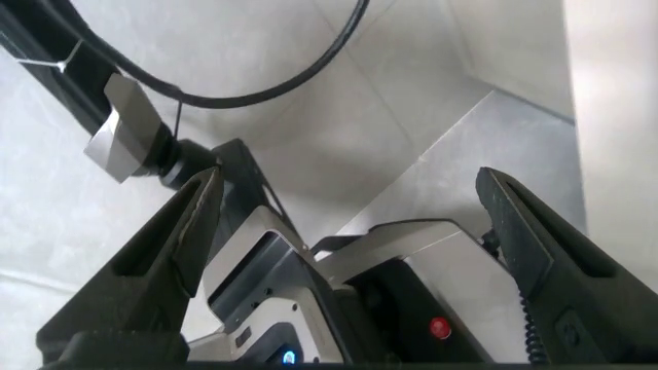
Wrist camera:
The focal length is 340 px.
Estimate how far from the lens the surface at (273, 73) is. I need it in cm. 66.0cm or so.
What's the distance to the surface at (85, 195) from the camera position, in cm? Maybe 62.4cm.
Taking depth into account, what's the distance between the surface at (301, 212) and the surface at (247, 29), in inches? The distance is about 18.4in.
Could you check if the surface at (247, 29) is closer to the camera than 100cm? Yes.
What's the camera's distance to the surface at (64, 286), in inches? Close to 28.4in.
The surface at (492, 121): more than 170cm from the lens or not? No.
